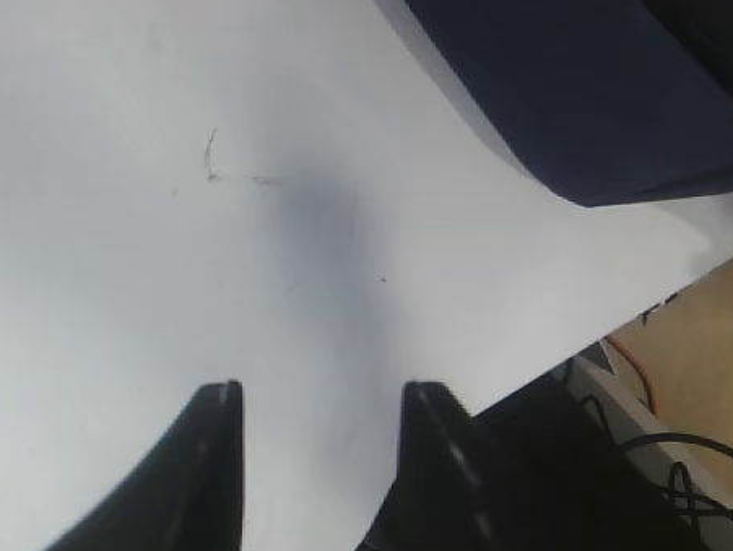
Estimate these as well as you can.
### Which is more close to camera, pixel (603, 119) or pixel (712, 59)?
Pixel (712, 59).

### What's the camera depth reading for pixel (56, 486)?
31.5 cm.

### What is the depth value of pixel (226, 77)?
31.0 cm.

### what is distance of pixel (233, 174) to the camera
31.6 cm.

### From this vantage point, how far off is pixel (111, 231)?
30.7 cm.

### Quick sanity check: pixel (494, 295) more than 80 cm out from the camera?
No.

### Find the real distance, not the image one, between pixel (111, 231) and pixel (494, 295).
16.6 cm.

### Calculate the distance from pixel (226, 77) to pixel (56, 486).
17.5 cm.

